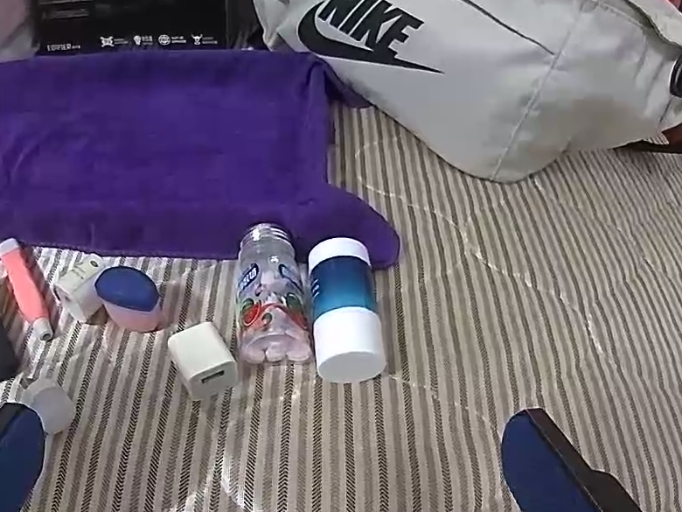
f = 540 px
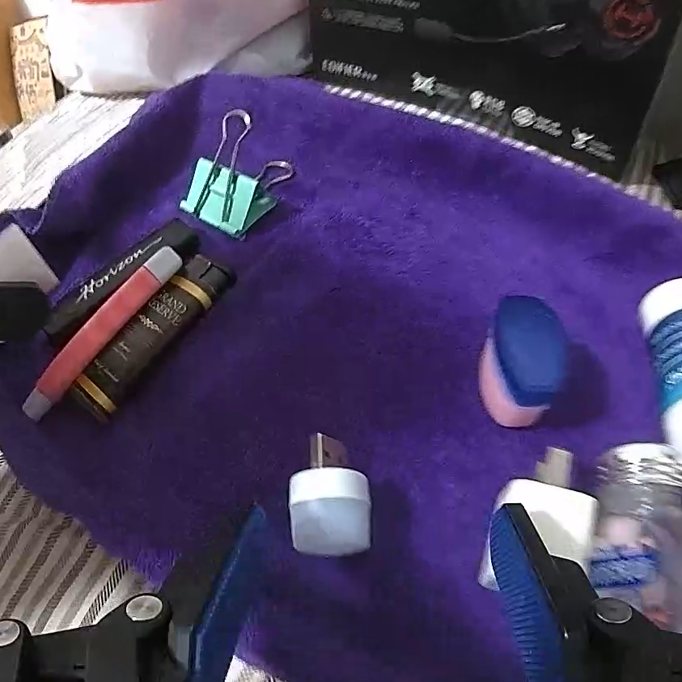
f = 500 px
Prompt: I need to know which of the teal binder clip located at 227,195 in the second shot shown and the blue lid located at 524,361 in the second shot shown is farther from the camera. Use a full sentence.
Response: Checking the teal binder clip located at 227,195 in the second shot shown against the blue lid located at 524,361 in the second shot shown, the farther from the camera turns out to be the teal binder clip.

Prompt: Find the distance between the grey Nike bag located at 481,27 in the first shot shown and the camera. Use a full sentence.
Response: The photo places the grey Nike bag located at 481,27 in the first shot shown at a depth of 32.6 cm.

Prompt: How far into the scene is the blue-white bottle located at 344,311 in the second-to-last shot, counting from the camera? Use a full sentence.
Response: The camera is separated from the blue-white bottle located at 344,311 in the second-to-last shot by 27.3 cm.

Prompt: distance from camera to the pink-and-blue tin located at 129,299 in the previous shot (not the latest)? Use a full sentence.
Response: The range from the camera to the pink-and-blue tin located at 129,299 in the previous shot (not the latest) is 28.1 cm.

